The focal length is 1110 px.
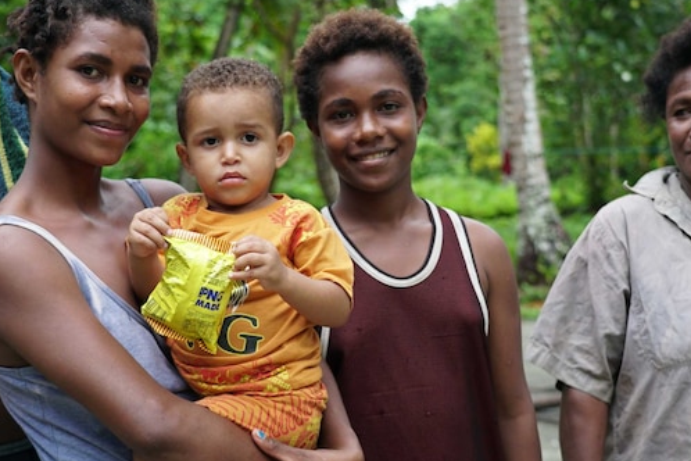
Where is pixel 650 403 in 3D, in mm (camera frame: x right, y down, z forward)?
(693, 393, 2520)

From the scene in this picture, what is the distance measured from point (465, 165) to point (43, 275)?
2386cm

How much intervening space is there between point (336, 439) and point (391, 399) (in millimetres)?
206

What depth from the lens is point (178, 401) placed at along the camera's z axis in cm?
187

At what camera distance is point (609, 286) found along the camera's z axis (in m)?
2.57

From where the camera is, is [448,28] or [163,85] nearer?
[163,85]

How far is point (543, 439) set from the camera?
21.6 feet

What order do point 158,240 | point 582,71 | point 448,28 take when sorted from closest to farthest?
point 158,240, point 582,71, point 448,28

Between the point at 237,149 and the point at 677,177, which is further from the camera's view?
the point at 677,177

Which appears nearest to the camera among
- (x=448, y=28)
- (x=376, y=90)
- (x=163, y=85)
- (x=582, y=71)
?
(x=376, y=90)

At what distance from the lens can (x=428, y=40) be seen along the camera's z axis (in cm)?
2643

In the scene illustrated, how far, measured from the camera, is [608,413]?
2618mm

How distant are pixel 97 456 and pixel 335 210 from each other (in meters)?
0.82

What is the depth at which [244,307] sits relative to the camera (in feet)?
6.71

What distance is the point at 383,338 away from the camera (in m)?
2.28

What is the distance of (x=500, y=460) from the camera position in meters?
2.41

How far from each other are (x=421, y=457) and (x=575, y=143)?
14911 mm

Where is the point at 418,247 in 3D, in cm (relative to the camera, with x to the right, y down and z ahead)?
(16, 4, 239)

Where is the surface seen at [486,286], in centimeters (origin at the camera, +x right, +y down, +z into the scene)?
(30, 12, 240)

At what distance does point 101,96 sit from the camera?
2.04 metres

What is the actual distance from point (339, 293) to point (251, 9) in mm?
7148

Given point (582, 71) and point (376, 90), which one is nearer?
point (376, 90)

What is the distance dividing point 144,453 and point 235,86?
29.4 inches
